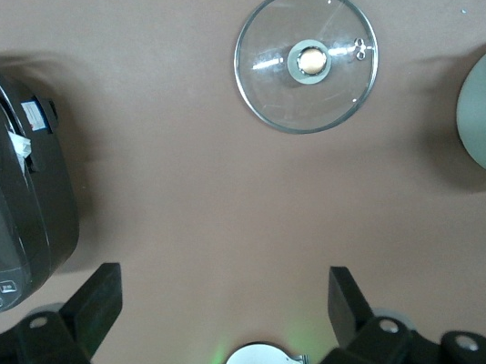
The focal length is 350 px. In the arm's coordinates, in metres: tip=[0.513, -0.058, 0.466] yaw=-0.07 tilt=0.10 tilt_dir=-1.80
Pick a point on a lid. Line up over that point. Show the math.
Lid: at (306, 53)
Going straight down, the gripper lands at: (245, 138)
Error right in the picture ≈ 0.096 m
Error up in the picture ≈ 0.140 m
Picture right, in the arm's axes = (cos(yaw), sin(yaw)) = (cos(-0.07), sin(-0.07)) = (0.998, -0.070)
Picture up, in the arm's axes = (-sin(yaw), cos(yaw)) = (0.070, 0.998)
Move = error right × picture right + error up × picture up = 0.096 × (0.998, -0.070) + 0.140 × (0.070, 0.998) = (0.106, 0.133) m
New position = tip + move = (0.513, -0.058) + (0.106, 0.133) = (0.619, 0.075) m
Length of the move = √(0.106² + 0.133²) = 0.170 m
Lined up before the move (within 0.02 m)? 0.170 ≥ 0.02, so no
